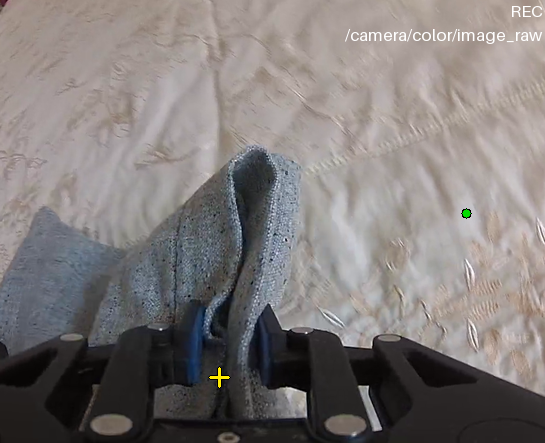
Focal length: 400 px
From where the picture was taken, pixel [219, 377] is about 140 millimetres away.
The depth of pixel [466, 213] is 243 millimetres.
